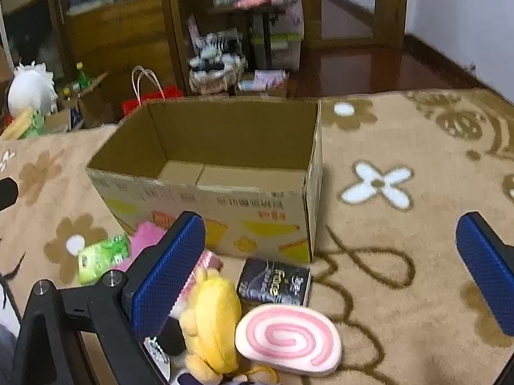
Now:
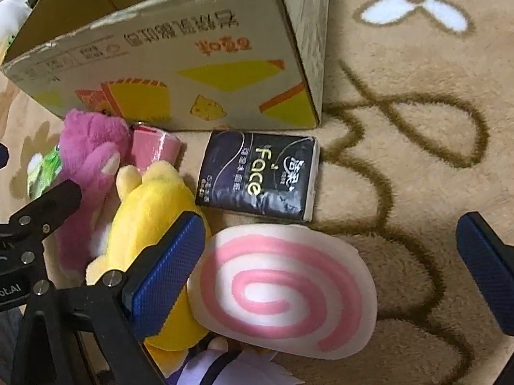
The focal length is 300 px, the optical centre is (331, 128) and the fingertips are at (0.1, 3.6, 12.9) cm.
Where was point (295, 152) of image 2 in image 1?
[298, 274]
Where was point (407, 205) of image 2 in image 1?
[362, 308]
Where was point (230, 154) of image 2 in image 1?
[259, 271]
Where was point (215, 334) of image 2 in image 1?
[246, 363]
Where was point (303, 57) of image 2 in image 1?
[310, 225]
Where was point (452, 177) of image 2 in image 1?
[390, 294]
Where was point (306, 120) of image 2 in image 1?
[304, 258]
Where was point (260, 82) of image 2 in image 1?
[284, 235]
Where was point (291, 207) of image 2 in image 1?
[295, 303]
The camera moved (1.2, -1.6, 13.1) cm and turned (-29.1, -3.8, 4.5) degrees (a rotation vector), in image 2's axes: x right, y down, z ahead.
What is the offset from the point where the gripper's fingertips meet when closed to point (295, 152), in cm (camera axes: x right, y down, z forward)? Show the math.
In image 1: (298, 274)
Lens distortion: too large to triangulate
Depth ≈ 15.7 cm
Right of the camera = (x - centre x) * depth / focal length = (295 - 331) * 15.7 / 300 = -1.9 cm
Down from the camera = (y - centre y) * depth / focal length = (152 - 128) * 15.7 / 300 = 1.3 cm
Offset = (right, down, depth) - fingertips = (-1.9, 1.3, 15.7) - (0.1, 3.6, 12.9) = (-2.0, -2.3, 2.8) cm
Would closing now pinch that exact spot? no
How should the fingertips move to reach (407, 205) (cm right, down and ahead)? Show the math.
In image 1: (362, 308)
Lens distortion: too large to triangulate
Depth ≈ 15.7 cm
Right of the camera ≈ 4.2 cm
Down from the camera ≈ 4.2 cm
Offset = (right, down, depth) - fingertips = (4.2, 4.2, 15.7) - (0.1, 3.6, 12.9) = (4.1, 0.6, 2.8) cm
Would closing now pinch that exact spot? no
